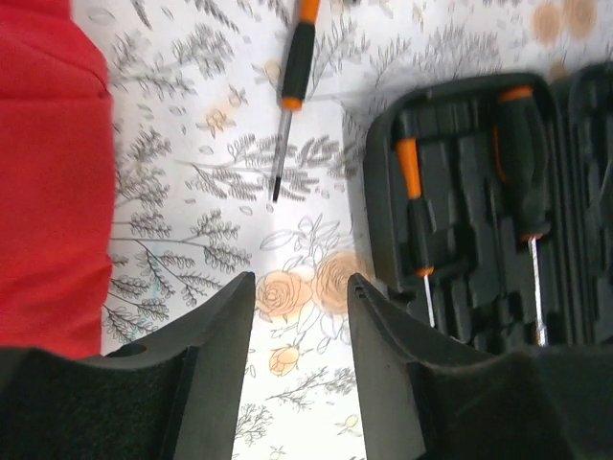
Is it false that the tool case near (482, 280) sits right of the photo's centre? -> No.
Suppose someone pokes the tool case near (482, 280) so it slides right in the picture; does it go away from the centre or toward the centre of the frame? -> Away from the centre.
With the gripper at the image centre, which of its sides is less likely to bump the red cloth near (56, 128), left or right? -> Right.
